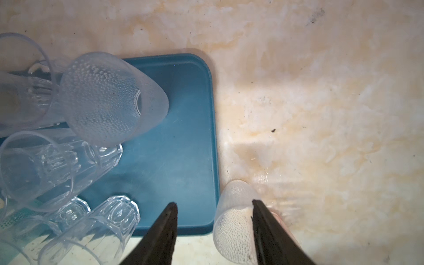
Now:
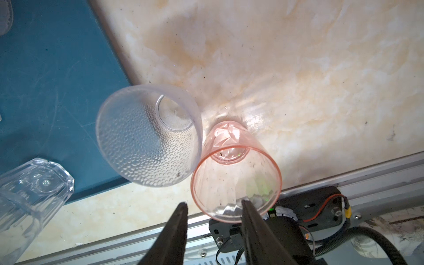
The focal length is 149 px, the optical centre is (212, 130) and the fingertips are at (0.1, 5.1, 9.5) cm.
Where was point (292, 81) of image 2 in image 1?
[321, 200]
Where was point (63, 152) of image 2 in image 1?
[145, 197]
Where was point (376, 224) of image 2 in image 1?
out of view
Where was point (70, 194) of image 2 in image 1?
[133, 229]
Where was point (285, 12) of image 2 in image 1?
[325, 160]
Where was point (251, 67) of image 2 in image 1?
[296, 183]
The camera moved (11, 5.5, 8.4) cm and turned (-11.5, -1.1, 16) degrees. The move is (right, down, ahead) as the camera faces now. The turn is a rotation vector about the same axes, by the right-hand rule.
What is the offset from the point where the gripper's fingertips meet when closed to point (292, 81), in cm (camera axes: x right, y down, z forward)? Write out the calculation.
Same point in image 1: (321, 200)
Lens distortion: small, but non-square pixels can throw off triangulation
Depth by eye ≈ 16.8 cm
Right of the camera ≈ 9.0 cm
Down from the camera ≈ -5.2 cm
From the fingertips = (right, down, depth) - fingertips = (9.0, -5.2, 16.8) - (0.1, 5.1, 9.5) = (8.9, -10.3, 7.3) cm
Between the fingers? no
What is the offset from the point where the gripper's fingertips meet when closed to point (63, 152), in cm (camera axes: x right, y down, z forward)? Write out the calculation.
Same point in image 1: (145, 197)
Lens distortion: small
Corrected for the turn = (145, 197) rotated by (11.5, 1.1, -16) degrees = (169, 177)
Parallax in x = 169 - 63 = 106 px
Pixels from centre = 169 - 212 = -43 px
Depth = (focal length * move right - pixels from centre * move ahead) / parallax = (149 * 11 - (-43) * 8.4) / 106 = (1639 - (-361.2)) / 106 = 2000.2 / 106 = 18.9 cm
Right of the camera ≈ -19.1 cm
Down from the camera ≈ 2.5 cm
From the fingertips = (right, down, depth) - fingertips = (-19.1, 2.5, 18.9) - (0.1, 5.1, 9.5) = (-19.2, -2.6, 9.4) cm
Between the fingers? no
